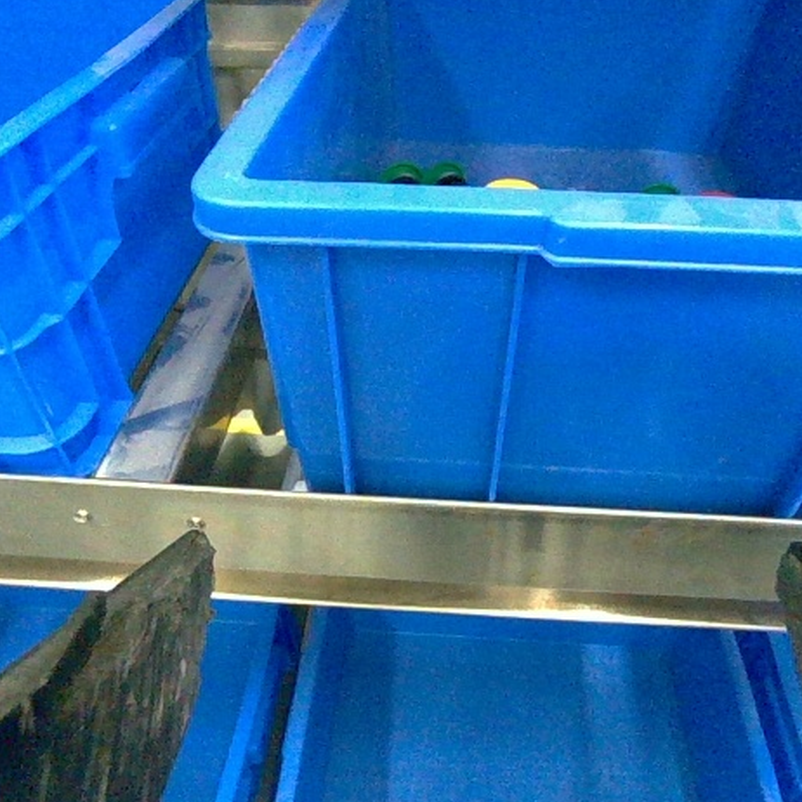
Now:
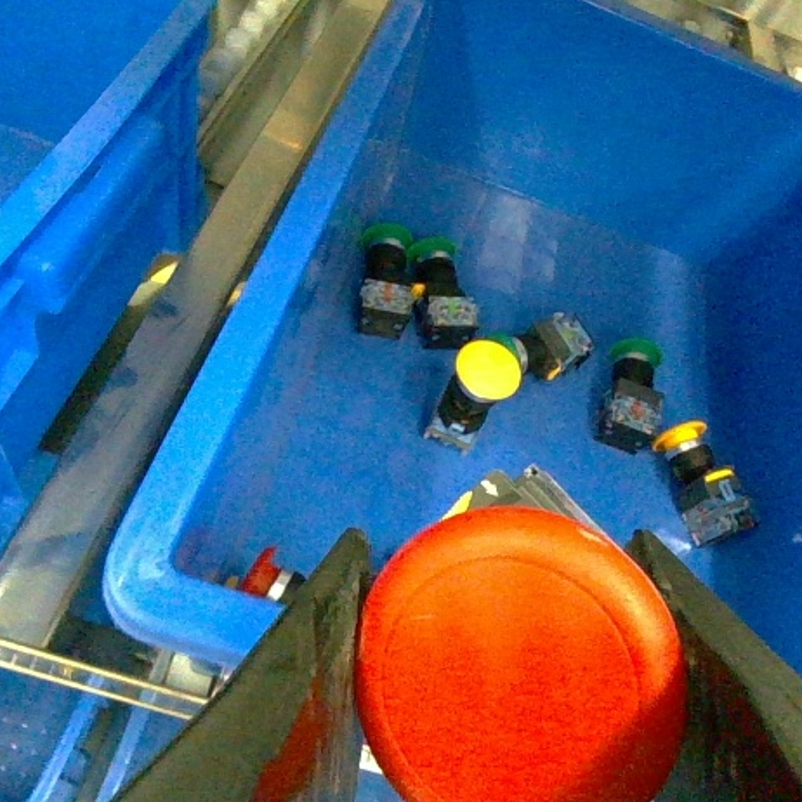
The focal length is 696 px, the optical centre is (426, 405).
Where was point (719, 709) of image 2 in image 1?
on the gripper
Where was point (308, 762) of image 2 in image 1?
on the gripper
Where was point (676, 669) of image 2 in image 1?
on the gripper
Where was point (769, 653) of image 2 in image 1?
on the gripper
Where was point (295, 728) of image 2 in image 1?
on the gripper
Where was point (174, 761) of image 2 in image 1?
on the gripper
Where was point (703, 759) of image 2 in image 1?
on the gripper
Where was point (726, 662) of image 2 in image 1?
on the gripper
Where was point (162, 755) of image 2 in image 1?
on the gripper
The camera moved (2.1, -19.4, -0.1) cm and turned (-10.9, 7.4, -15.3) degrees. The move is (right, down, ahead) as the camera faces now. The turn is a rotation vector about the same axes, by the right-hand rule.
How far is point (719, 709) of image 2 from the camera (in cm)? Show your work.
In image 1: it moves with the camera, so can't triangulate
Depth by eye ≈ 6.8 cm
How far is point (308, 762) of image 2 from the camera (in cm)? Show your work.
In image 1: it moves with the camera, so can't triangulate
Depth by eye ≈ 6.5 cm
